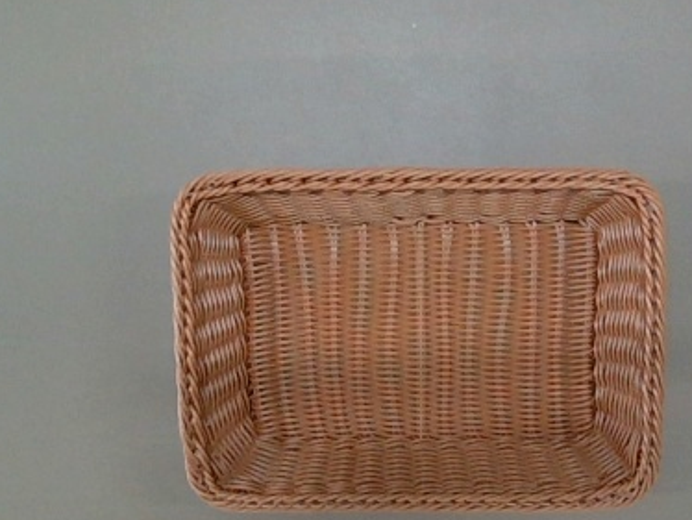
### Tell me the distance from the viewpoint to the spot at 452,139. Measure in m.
around 0.548 meters

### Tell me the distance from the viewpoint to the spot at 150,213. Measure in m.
around 0.580 meters

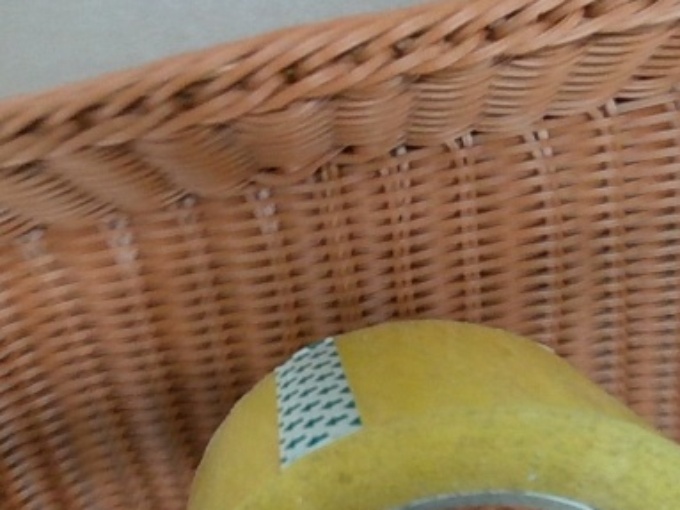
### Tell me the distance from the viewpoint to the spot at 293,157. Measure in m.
around 0.194 meters

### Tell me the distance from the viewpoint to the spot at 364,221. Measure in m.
around 0.218 meters

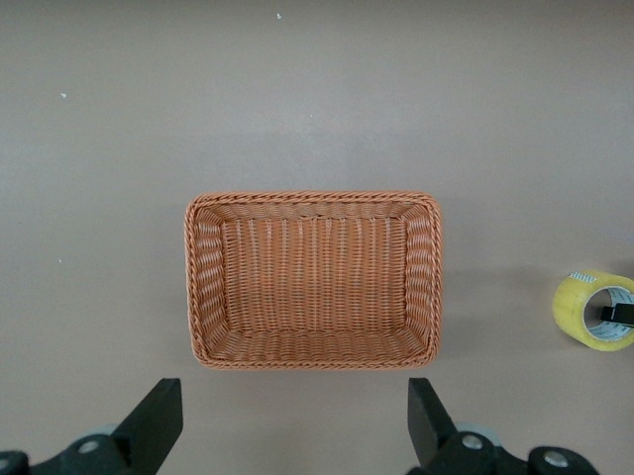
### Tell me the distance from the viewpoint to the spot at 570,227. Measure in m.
around 0.574 meters

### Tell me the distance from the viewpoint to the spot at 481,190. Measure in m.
around 0.568 meters

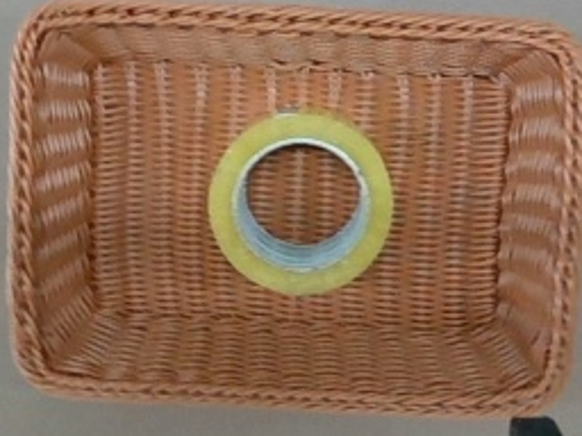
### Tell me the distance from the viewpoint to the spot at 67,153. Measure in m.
around 0.563 meters

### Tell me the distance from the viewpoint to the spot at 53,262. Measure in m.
around 0.563 meters

